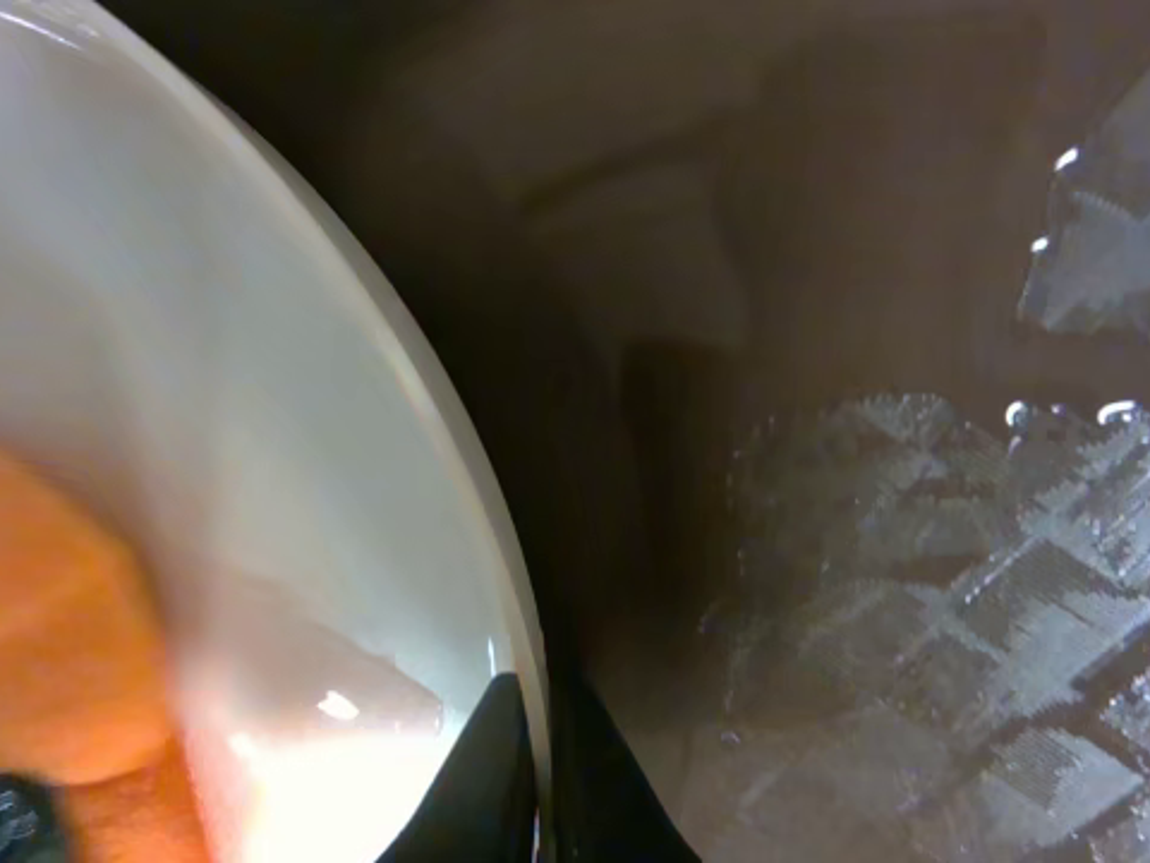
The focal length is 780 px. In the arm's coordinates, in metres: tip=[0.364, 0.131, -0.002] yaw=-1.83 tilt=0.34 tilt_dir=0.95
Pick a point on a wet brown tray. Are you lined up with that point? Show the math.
Wet brown tray: at (933, 672)
Where the gripper would land: (554, 686)
Offset right in the picture ≈ 0.043 m
Offset up in the picture ≈ 0.012 m
Picture right, in the arm's axes = (cos(yaw), sin(yaw)) = (cos(-1.83), sin(-1.83)) = (-0.256, -0.967)
Picture up, in the arm's axes = (-sin(yaw), cos(yaw)) = (0.967, -0.256)
Move = offset right × picture right + offset up × picture up = 0.043 × (-0.256, -0.967) + 0.012 × (0.967, -0.256) = (0.001, -0.045) m
Target = tip + move = (0.364, 0.131) + (0.001, -0.045) = (0.365, 0.086) m
Length of the move = √(0.001² + (-0.045)²) = 0.045 m
Lined up (within 0.02 m)? 0.045 ≥ 0.02, so no
